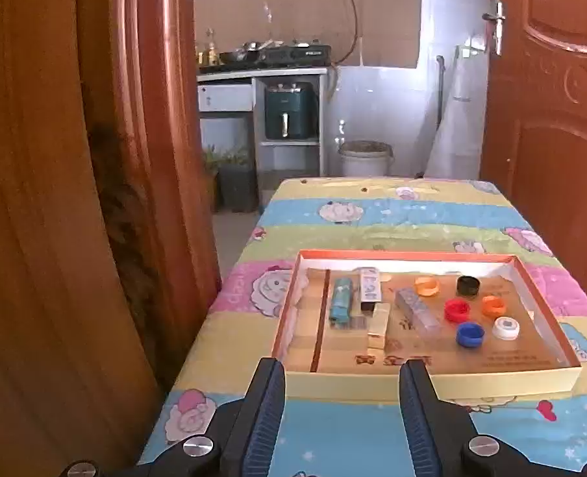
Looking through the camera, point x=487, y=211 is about 28 inches away.
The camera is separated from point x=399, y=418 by 12 inches.
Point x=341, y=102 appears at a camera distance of 90 inches.
